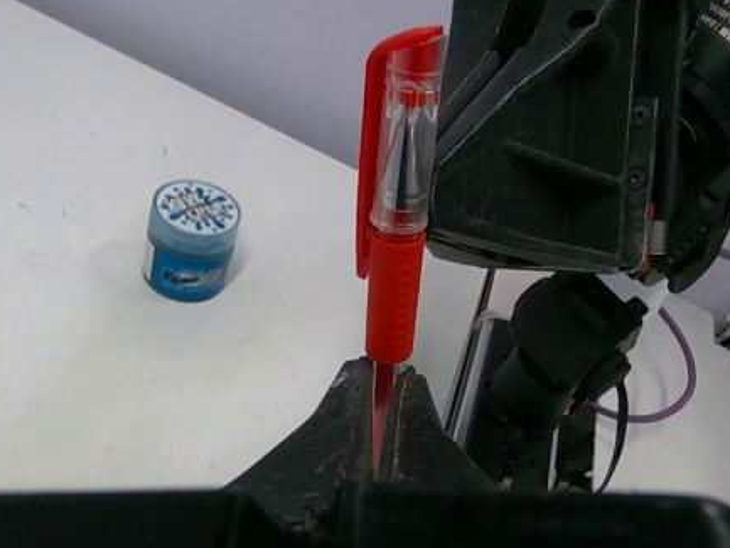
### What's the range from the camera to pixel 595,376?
44.4 centimetres

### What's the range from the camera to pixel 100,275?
51.4 centimetres

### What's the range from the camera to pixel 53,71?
68.3 centimetres

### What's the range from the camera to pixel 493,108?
15.1 centimetres

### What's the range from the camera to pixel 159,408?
44.7 centimetres

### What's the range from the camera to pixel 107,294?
50.2 centimetres

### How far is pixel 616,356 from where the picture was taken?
43.8 centimetres

